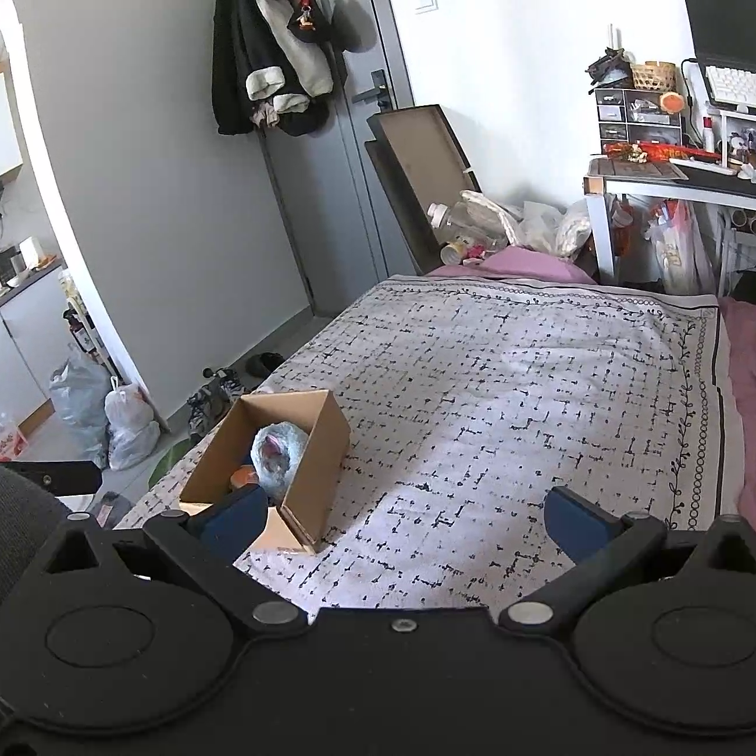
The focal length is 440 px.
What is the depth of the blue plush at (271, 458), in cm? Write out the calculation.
Actual span ~ 5.9 cm
Endpoints: (251, 450), (297, 469)
Span in pixels = sqrt((297 - 251)**2 + (469 - 450)**2) = 50 px
Distance = focal length * actual span / span in pixels = 440 * 5.9 / 50 = 51.9 cm
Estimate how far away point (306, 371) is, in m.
0.788
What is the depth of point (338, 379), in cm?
75.1
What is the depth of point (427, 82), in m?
1.159
